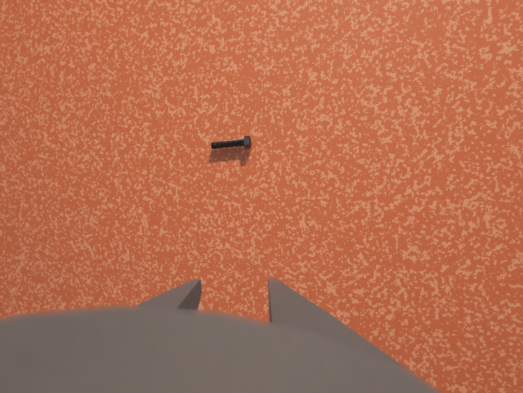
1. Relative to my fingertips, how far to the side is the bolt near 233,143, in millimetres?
Left 13 millimetres
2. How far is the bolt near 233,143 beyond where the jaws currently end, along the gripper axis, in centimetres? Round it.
About 13 centimetres
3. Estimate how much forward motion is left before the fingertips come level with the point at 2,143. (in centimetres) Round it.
About 19 centimetres
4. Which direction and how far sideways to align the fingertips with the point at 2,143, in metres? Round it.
Left 0.26 metres
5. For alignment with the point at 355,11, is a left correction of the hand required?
Nope
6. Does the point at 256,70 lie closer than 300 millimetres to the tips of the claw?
Yep
